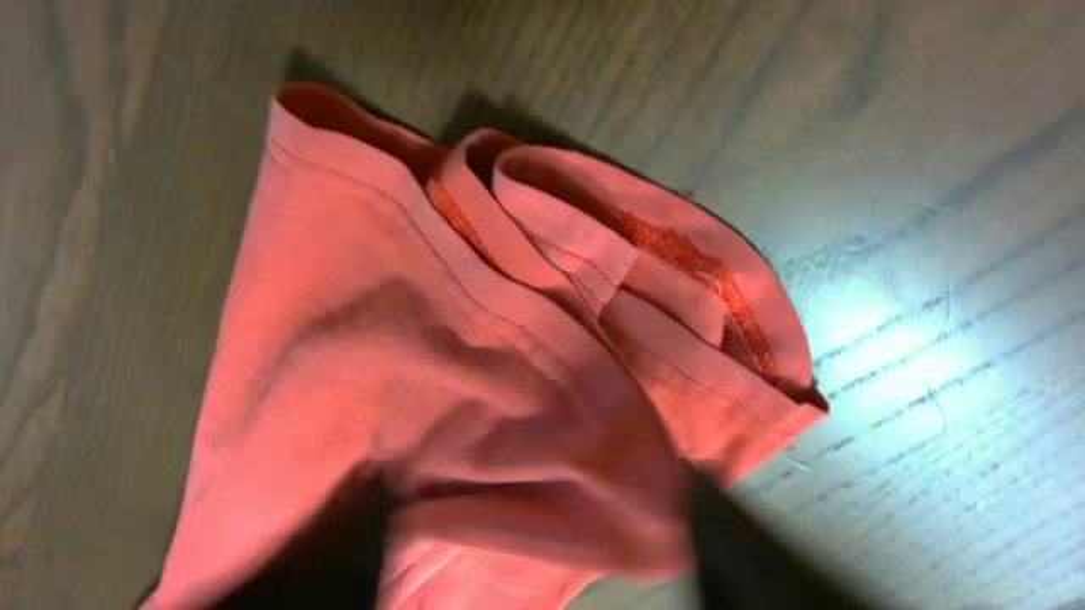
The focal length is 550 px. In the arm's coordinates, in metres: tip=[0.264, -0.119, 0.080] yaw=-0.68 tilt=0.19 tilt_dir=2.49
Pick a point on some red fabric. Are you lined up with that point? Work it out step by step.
Red fabric: at (511, 332)
Going straight down, the gripper lands at: (587, 319)
Offset right in the image ≈ -0.022 m
Offset up in the image ≈ -0.005 m
Image right, in the arm's axes = (cos(yaw), sin(yaw)) = (cos(-0.68), sin(-0.68)) = (0.778, -0.629)
Image up, in the arm's axes = (-sin(yaw), cos(yaw)) = (0.629, 0.778)
Move = offset right × image right + offset up × image up = -0.022 × (0.778, -0.629) + (-0.005) × (0.629, 0.778) = (-0.020, 0.010) m
Goal = tip + move = (0.264, -0.119) + (-0.020, 0.010) = (0.244, -0.109) m
Distance to move = √((-0.020)² + 0.010²) = 0.022 m
Lined up (within 0.02 m)? 0.022 ≥ 0.02, so no
